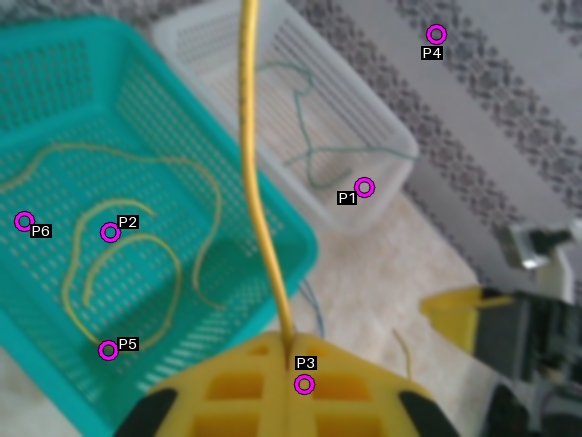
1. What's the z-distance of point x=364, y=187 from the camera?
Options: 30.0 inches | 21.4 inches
21.4 inches
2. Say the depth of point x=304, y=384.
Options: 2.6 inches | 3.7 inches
2.6 inches
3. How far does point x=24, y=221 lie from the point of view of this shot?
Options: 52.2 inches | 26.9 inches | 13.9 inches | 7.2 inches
13.9 inches
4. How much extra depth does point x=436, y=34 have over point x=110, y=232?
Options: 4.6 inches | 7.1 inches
7.1 inches
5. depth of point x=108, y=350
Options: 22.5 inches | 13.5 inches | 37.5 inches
13.5 inches
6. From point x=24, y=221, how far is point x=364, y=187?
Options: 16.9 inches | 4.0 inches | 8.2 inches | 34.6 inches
16.9 inches
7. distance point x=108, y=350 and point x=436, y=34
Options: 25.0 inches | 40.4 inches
25.0 inches
